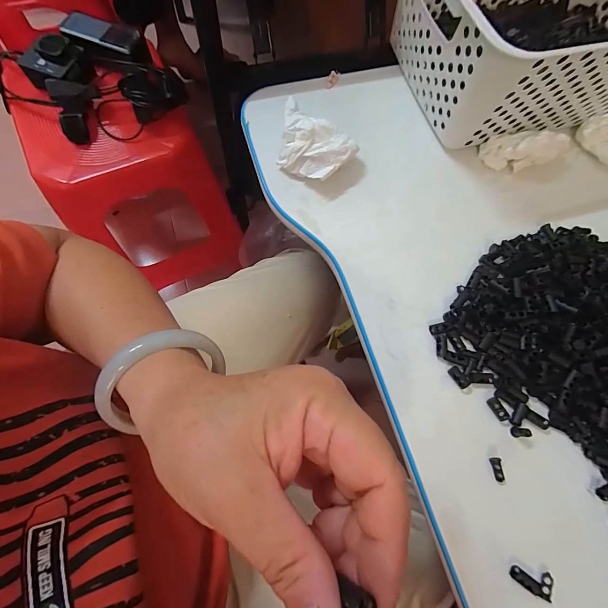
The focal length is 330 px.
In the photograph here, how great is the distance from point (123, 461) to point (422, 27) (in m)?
0.462

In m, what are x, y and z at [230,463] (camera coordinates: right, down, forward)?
(-0.026, 0.056, 0.118)

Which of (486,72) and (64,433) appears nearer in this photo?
(64,433)

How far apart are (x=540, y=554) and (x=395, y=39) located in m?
0.502

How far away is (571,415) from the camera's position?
0.872ft

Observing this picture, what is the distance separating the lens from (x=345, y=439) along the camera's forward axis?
0.382ft

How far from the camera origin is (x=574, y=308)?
0.287 meters

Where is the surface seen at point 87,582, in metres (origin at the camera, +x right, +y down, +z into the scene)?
(-0.125, 0.161, 0.196)

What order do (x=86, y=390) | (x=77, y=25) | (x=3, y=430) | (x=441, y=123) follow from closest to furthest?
(x=3, y=430), (x=86, y=390), (x=441, y=123), (x=77, y=25)

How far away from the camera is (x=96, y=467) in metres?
0.227

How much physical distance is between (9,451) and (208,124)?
1144mm

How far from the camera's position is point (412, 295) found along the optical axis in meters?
0.303

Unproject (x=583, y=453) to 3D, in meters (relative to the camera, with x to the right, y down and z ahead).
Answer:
(0.225, 0.119, 0.270)

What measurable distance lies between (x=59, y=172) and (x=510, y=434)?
683 mm

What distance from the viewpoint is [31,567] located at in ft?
0.607

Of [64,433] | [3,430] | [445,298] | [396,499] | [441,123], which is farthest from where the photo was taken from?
[441,123]

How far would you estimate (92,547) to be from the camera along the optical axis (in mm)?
207

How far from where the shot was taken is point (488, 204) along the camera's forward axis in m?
0.336

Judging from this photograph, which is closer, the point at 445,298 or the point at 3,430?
the point at 3,430

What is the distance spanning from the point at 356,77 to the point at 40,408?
16.90 inches

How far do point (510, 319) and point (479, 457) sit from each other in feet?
0.380

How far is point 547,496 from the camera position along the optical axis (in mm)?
258
